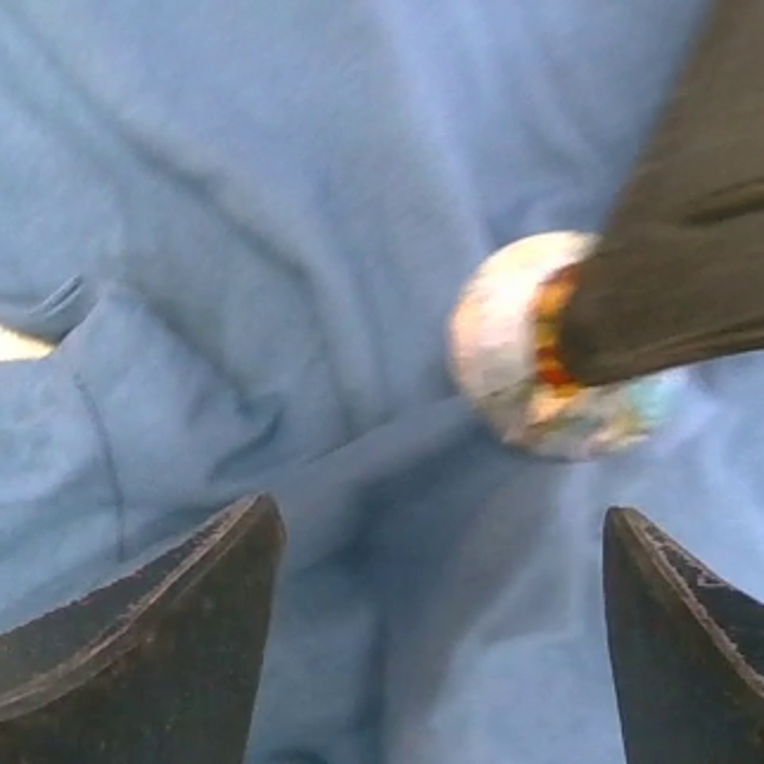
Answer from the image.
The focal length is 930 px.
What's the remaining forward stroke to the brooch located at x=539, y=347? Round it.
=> 4 cm
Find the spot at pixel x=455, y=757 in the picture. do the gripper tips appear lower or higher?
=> higher
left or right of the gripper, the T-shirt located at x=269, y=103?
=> left
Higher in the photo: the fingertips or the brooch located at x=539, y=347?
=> the brooch located at x=539, y=347
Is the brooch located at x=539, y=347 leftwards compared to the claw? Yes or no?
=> no
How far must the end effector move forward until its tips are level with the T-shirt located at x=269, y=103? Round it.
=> 12 cm
